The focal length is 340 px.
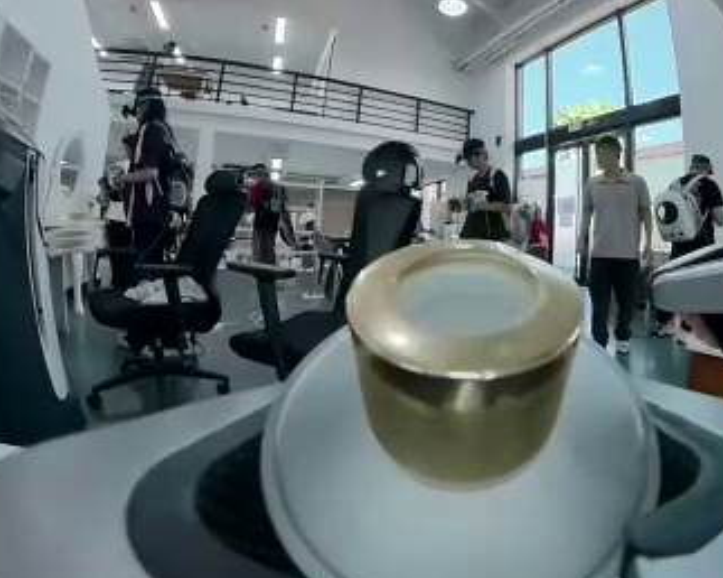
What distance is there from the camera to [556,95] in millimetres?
4272

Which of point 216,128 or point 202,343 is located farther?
point 216,128

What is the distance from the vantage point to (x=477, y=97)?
5.598m

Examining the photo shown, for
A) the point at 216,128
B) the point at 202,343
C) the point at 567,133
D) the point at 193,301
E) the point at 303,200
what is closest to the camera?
the point at 193,301

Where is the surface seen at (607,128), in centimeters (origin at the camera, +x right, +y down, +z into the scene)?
(340.3, -218.4, 351.8)

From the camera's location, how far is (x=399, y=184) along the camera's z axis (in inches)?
40.12

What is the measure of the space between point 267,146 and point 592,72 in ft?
18.209

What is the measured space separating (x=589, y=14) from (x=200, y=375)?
598.2cm

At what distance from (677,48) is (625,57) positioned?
105.4cm

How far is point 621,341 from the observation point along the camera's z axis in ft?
6.016

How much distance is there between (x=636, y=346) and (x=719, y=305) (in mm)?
2624

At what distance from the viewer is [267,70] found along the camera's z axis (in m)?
5.086

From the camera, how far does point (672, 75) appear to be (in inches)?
95.33

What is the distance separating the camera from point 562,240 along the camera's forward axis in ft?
15.125

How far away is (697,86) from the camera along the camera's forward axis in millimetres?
1969

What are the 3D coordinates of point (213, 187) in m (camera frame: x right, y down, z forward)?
(-0.798, -0.503, 1.752)

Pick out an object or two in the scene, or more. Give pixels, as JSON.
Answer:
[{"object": "gold cap", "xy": [464, 364]}]

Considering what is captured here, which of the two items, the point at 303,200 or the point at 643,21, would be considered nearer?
the point at 643,21
